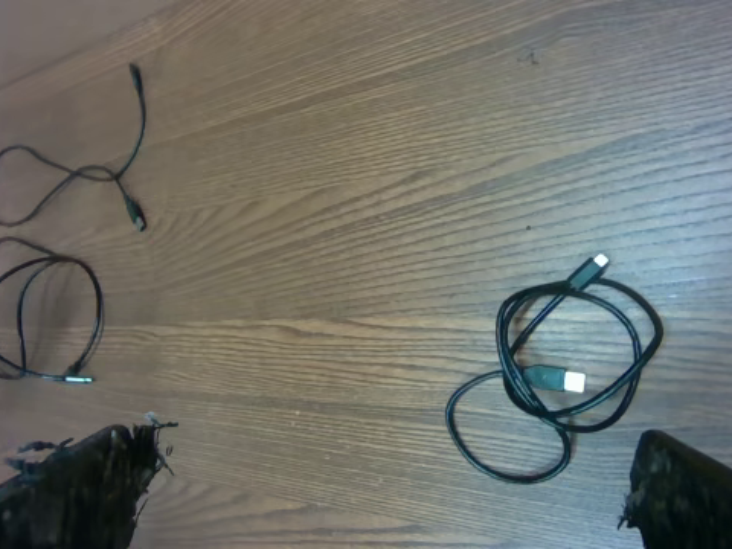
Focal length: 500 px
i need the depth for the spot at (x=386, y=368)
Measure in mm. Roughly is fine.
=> roughly 408 millimetres
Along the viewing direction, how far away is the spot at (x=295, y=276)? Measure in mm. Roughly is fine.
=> roughly 465 millimetres
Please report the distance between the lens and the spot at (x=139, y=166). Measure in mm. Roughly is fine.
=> roughly 600 millimetres
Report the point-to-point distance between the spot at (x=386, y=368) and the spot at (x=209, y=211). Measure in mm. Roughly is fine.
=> roughly 263 millimetres
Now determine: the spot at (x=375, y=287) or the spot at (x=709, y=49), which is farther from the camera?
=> the spot at (x=375, y=287)
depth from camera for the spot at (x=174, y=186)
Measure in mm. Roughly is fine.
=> roughly 565 millimetres
